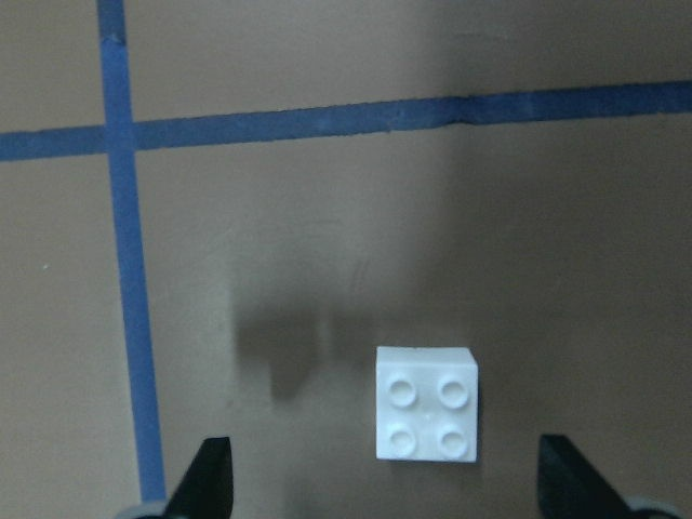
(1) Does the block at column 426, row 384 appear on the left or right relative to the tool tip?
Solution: I'm going with right.
